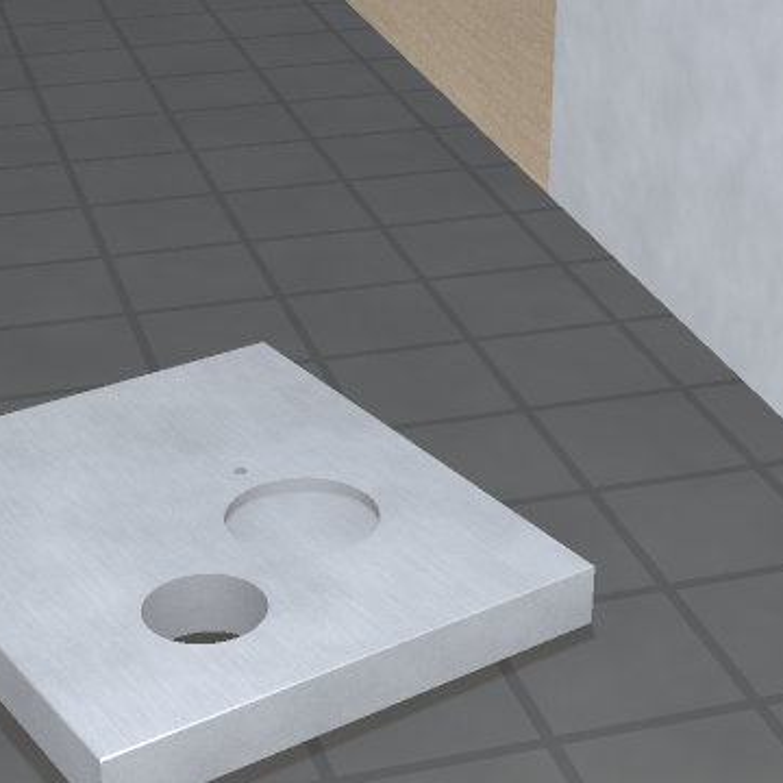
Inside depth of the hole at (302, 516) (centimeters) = 0.4
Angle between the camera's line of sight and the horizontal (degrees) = 27
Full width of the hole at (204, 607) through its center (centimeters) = 3.3
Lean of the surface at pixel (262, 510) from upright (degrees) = 89
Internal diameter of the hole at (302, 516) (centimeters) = 4.4
